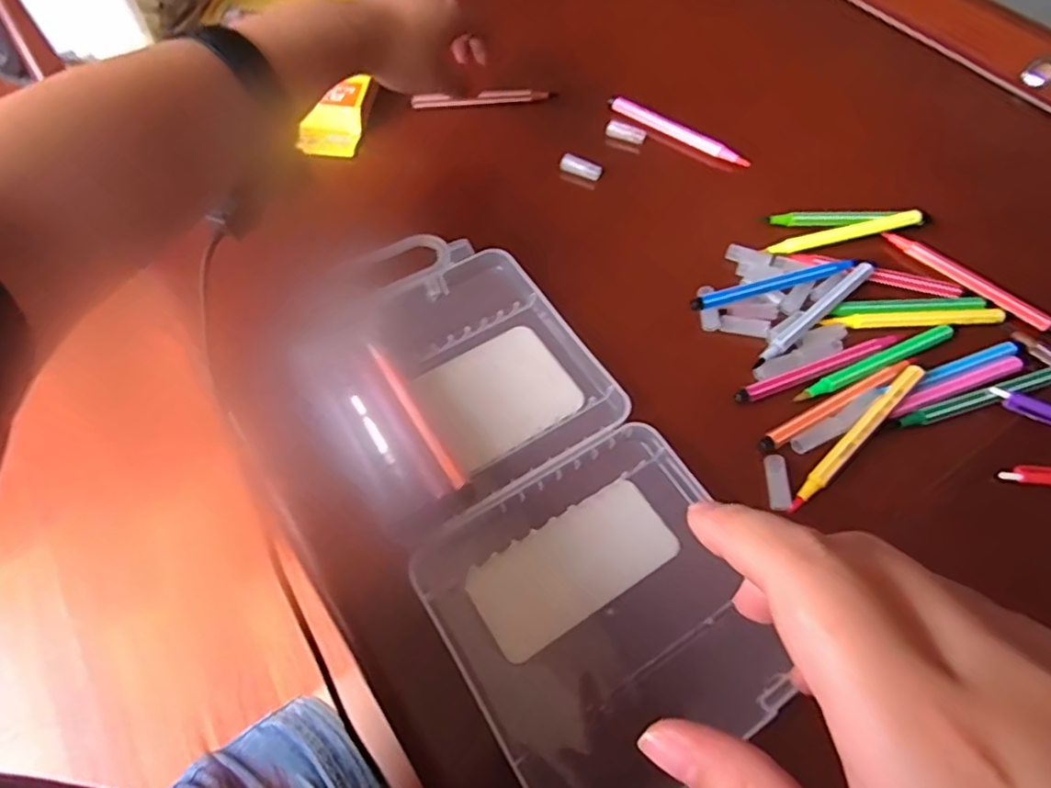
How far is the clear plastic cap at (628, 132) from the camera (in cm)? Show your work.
Edges: (605, 127), (645, 139)
True span across the view ≈ 3.4 cm
Span in the image = √((645 − 605)² + (139 − 127)²) = 42 px
Focal length ≈ 620 px
Depth = focal length × true span / span in the image = 620 × 3.4 / 42 = 50.2 cm
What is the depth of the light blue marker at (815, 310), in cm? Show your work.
Edges: (754, 366), (870, 263)
True span across the view ≈ 10.1 cm
Span in the image = √((870 − 754)² + (366 − 263)²) = 155 px
Depth = focal length × true span / span in the image = 620 × 10.1 / 155 = 40.4 cm
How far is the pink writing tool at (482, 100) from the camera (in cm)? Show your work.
Edges: (410, 104), (556, 94)
True span across the view ≈ 12.3 cm
Span in the image = √((556 − 410)² + (104 − 94)²) = 146 px
Depth = focal length × true span / span in the image = 620 × 12.3 / 146 = 52.2 cm
